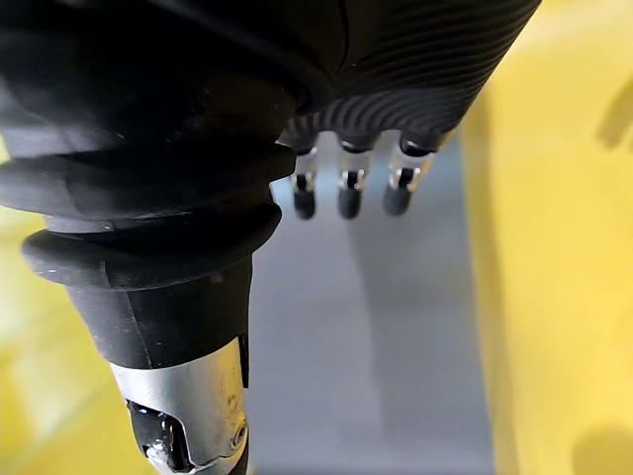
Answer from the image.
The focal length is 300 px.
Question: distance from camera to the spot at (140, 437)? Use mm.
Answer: 74 mm

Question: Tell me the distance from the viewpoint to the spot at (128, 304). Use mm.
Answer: 60 mm

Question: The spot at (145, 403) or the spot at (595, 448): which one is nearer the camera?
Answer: The spot at (145, 403)

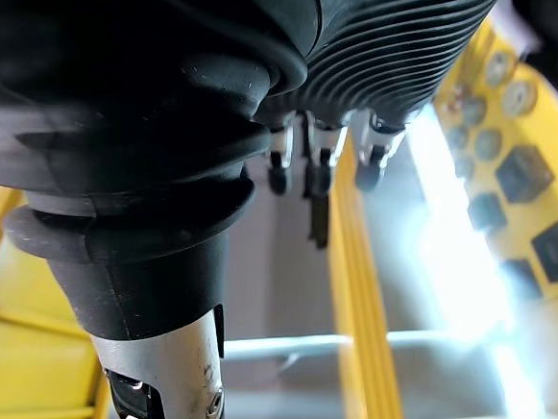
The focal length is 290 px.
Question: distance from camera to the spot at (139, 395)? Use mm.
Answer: 67 mm

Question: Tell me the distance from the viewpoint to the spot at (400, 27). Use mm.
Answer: 76 mm

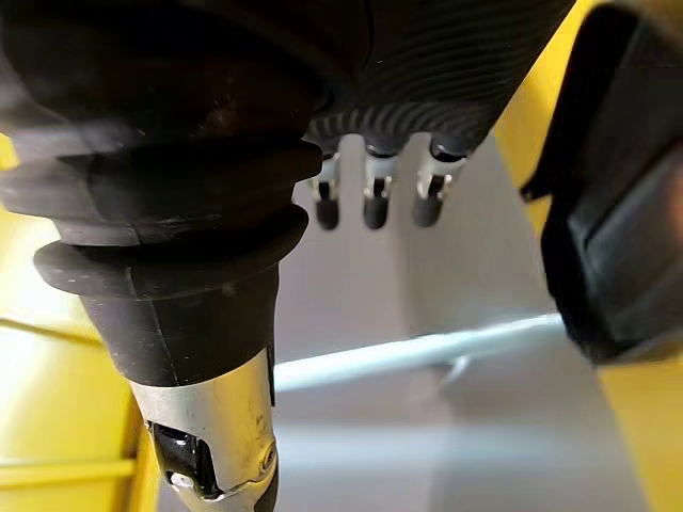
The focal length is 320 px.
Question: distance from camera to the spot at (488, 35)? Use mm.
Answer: 65 mm

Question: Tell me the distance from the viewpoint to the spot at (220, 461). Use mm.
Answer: 82 mm

